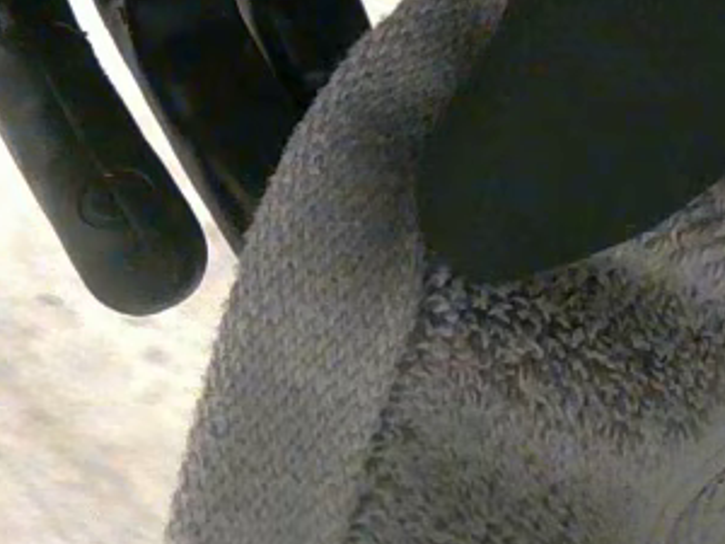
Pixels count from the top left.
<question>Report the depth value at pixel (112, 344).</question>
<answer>652 mm</answer>
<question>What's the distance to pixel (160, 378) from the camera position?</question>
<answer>656 mm</answer>
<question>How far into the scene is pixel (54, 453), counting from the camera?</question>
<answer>614 mm</answer>
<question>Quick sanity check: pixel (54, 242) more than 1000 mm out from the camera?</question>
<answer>no</answer>
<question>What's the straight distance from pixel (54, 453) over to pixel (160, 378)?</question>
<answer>85 mm</answer>
